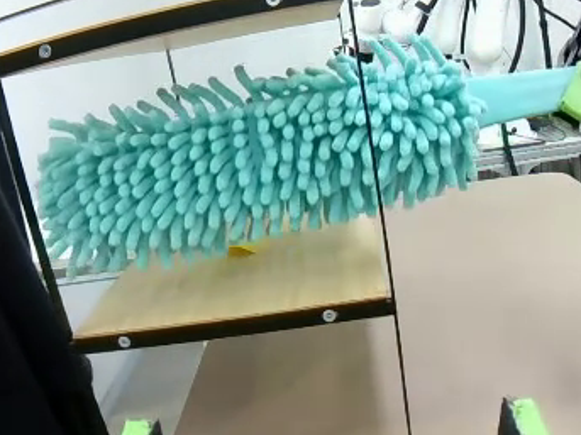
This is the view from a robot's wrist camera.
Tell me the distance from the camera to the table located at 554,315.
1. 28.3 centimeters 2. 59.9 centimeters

2

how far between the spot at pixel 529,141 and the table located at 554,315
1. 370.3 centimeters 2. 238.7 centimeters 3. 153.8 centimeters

3

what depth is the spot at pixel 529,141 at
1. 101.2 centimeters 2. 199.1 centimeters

2

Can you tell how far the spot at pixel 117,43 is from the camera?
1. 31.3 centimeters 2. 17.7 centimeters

1

